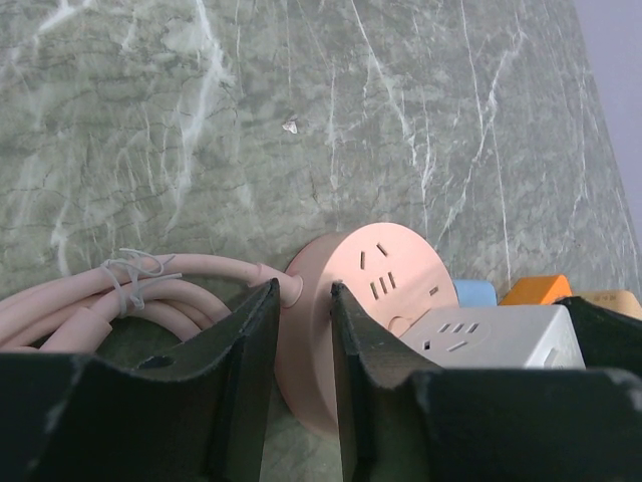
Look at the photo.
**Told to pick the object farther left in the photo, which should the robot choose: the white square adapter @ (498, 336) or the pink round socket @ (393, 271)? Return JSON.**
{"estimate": "the pink round socket"}

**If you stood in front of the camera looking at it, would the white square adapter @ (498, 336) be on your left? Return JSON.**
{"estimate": "yes"}

